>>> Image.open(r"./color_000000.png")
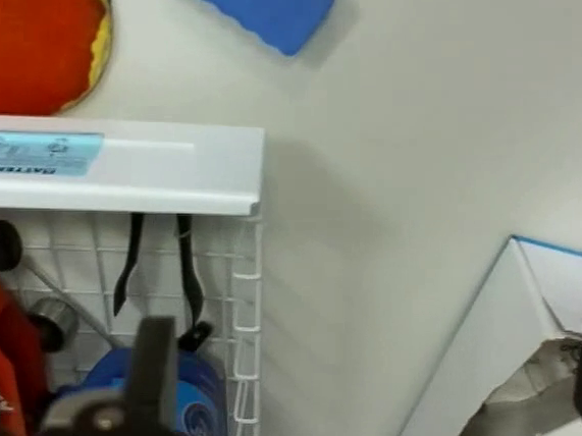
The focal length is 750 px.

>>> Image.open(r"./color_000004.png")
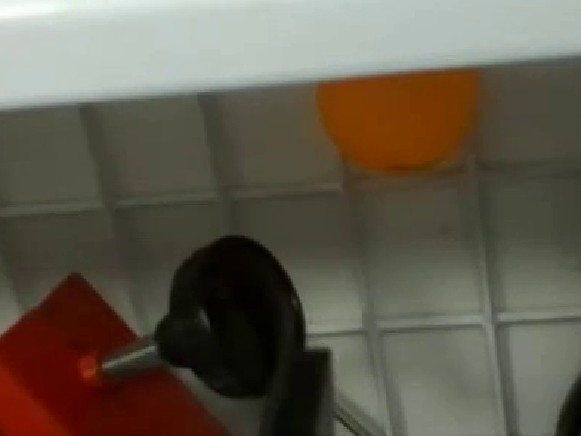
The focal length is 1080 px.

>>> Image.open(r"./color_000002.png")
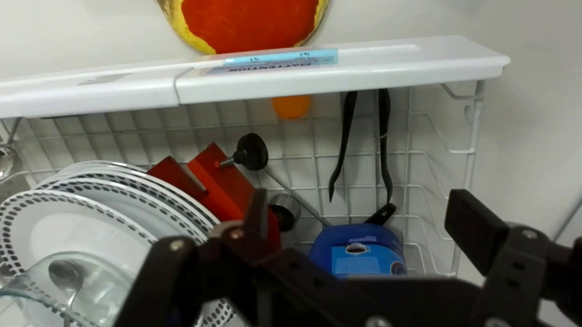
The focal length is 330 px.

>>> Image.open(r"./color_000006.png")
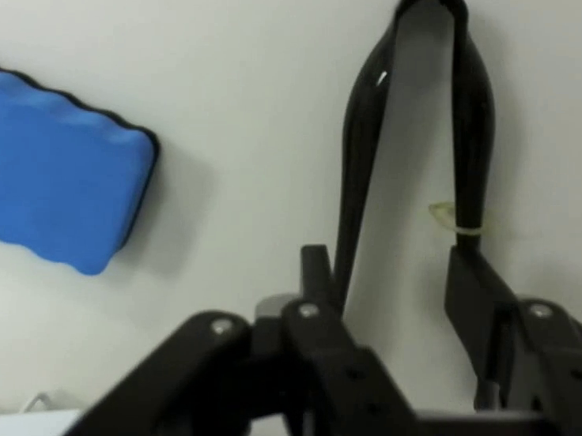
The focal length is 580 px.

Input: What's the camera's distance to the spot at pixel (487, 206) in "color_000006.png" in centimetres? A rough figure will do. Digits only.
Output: 20
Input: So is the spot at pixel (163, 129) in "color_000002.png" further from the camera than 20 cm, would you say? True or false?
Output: true
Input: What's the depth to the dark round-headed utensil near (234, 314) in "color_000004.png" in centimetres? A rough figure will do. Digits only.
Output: 25
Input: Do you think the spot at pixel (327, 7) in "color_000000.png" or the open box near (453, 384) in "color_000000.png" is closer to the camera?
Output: spot at pixel (327, 7) in "color_000000.png"
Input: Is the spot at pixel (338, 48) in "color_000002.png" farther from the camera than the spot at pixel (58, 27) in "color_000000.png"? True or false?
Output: false
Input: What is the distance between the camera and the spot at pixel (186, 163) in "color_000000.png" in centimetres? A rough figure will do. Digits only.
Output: 46
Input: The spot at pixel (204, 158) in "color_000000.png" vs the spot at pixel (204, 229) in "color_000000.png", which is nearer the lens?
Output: spot at pixel (204, 158) in "color_000000.png"
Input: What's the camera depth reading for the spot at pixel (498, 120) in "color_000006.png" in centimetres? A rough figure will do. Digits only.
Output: 19
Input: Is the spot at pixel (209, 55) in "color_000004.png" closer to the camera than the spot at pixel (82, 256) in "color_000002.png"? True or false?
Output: true
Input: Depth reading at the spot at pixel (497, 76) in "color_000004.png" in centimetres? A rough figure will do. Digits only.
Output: 28
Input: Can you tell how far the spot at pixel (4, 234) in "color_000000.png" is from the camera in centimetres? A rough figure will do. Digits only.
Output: 54
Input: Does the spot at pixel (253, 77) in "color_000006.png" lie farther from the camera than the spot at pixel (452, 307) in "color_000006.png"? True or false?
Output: true
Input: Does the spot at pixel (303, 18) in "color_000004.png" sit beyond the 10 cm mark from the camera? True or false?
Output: true
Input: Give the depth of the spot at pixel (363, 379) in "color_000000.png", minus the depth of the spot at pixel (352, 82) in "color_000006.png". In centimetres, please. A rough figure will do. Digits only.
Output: 48
